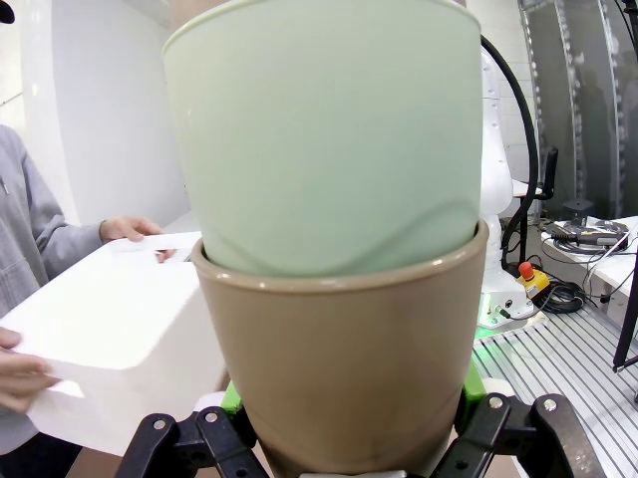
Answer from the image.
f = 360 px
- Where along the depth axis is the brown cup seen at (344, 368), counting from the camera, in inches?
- From the viewpoint of this photo, the brown cup seen at (344, 368) is 2.8 in away.
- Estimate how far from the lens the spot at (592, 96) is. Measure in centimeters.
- Seen from the camera, the spot at (592, 96) lies at a depth of 237.4 cm.
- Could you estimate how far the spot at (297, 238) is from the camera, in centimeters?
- From the lens, the spot at (297, 238) is about 6.7 cm away.
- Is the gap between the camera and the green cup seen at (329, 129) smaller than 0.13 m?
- yes
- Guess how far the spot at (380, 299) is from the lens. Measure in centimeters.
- The camera is separated from the spot at (380, 299) by 6.5 cm.
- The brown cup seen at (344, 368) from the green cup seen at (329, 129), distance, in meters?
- From the brown cup seen at (344, 368) to the green cup seen at (329, 129) it is 0.046 m.
